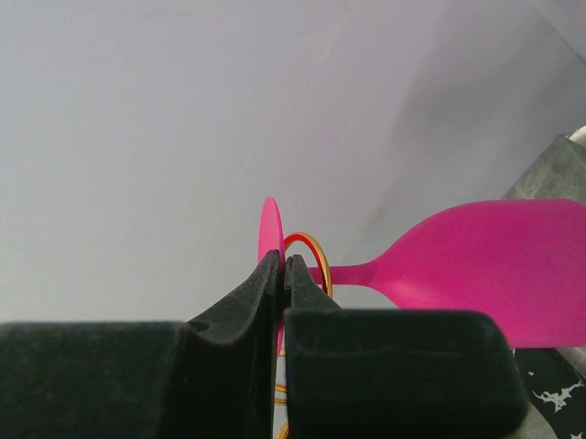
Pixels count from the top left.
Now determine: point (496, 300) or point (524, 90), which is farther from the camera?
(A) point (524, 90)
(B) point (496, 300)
(A)
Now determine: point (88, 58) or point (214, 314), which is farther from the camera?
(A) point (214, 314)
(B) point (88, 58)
(B)
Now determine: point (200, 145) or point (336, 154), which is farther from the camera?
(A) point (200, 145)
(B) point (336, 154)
(B)
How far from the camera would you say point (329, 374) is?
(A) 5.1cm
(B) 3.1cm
(B)
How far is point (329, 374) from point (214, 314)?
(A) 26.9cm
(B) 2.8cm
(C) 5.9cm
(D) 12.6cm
(C)
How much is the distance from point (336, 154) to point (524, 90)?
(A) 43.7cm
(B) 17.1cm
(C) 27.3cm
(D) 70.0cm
(B)
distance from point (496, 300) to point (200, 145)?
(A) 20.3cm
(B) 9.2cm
(A)
